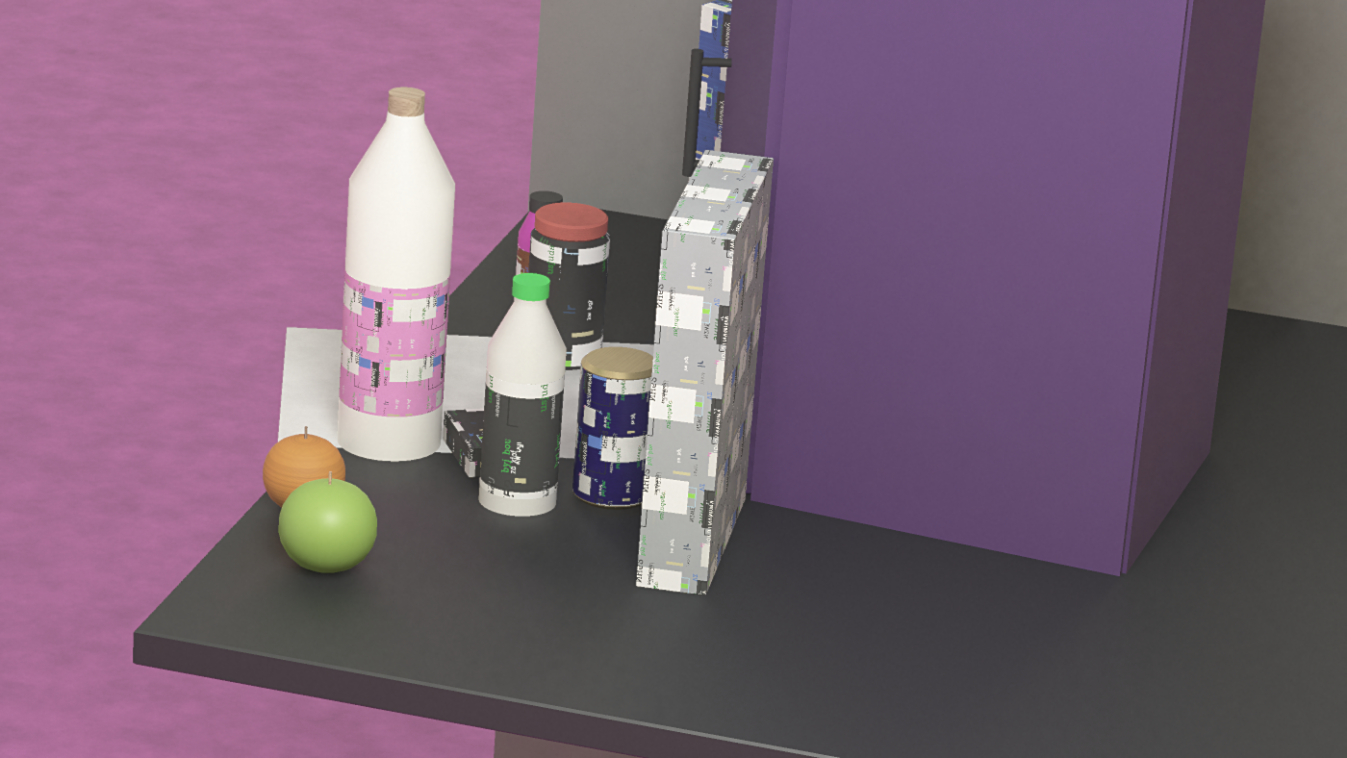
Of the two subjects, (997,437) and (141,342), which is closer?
(997,437)

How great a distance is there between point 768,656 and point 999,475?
30.7cm

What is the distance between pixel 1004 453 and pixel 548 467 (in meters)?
0.373

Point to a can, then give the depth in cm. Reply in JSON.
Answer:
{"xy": [612, 427], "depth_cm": 376.5}

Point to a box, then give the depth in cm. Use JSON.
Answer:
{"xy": [703, 370], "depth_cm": 358.0}

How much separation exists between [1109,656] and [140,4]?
4464 millimetres

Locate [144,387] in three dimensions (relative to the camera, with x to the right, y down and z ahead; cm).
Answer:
(-71.5, 1.1, 620.7)

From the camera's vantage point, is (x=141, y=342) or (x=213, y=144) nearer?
(x=141, y=342)

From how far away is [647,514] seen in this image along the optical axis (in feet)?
11.914

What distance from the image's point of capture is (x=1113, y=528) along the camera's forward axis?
3729 mm

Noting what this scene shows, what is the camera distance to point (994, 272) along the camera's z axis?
3691 mm

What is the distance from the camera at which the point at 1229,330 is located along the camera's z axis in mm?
4290

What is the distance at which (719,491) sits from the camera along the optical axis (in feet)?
11.964

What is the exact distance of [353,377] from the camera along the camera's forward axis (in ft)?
12.608

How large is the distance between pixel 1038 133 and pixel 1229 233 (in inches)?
12.73

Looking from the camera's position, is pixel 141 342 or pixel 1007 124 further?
pixel 141 342

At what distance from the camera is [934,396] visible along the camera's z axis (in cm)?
374.5

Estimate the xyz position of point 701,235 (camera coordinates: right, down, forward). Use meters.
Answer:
(0.022, -0.111, 3.540)

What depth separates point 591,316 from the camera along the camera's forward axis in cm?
406.1
